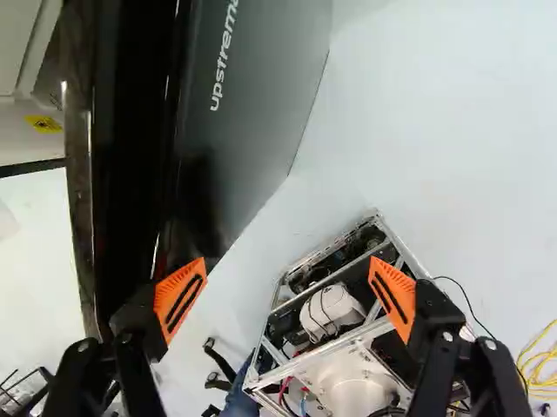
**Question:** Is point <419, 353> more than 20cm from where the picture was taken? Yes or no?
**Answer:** no

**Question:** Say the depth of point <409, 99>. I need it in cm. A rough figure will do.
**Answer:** approximately 73cm

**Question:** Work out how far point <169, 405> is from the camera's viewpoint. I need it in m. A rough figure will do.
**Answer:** approximately 1.86m

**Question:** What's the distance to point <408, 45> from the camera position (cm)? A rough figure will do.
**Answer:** approximately 68cm

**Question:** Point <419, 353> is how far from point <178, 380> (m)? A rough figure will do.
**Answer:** approximately 2.20m

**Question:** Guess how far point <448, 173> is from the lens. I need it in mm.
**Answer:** approximately 798mm

